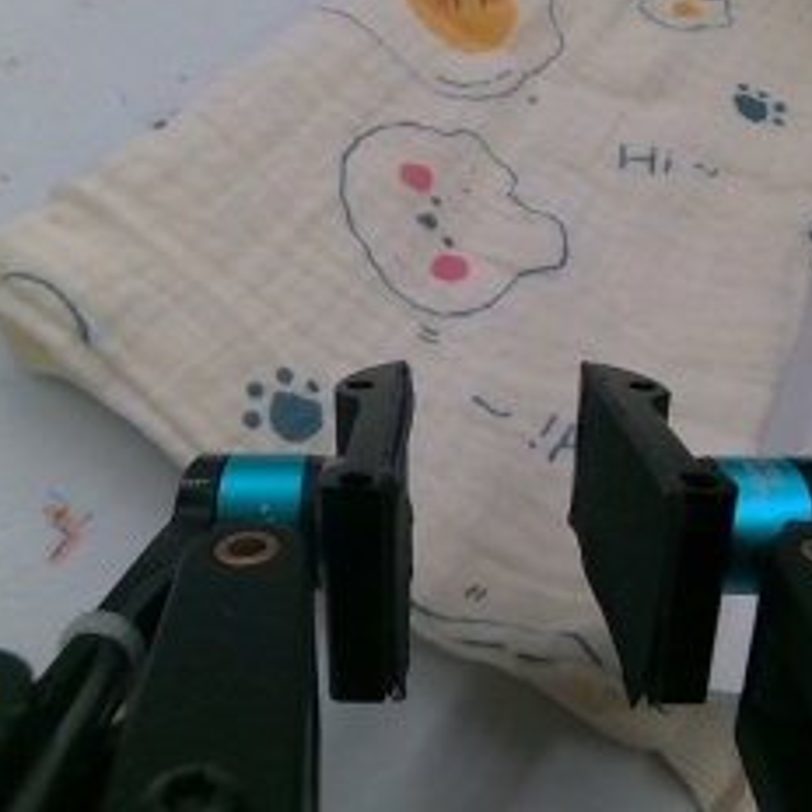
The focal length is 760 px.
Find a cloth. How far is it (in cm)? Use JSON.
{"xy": [505, 187], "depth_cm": 18.1}
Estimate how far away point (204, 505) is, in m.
0.08
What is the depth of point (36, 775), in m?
0.05
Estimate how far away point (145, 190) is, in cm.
14.5
